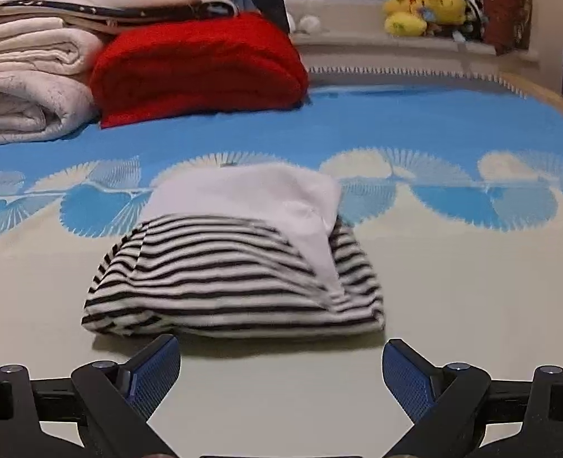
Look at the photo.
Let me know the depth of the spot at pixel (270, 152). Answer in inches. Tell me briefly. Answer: The camera sees the spot at pixel (270, 152) at a depth of 32.3 inches.
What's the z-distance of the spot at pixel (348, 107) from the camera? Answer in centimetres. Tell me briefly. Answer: The camera is separated from the spot at pixel (348, 107) by 107.9 centimetres.
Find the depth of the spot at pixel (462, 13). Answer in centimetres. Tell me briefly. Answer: Measured from the camera, the spot at pixel (462, 13) is 142.3 centimetres away.
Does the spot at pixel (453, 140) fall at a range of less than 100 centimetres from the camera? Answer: yes
